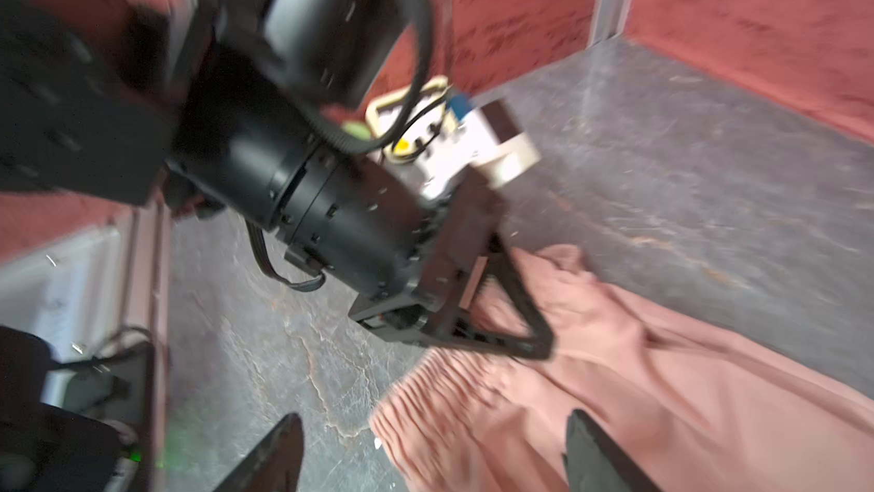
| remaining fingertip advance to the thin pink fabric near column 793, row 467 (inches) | 1.9 |
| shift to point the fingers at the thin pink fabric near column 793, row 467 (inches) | right 7.6, down 3.8 |
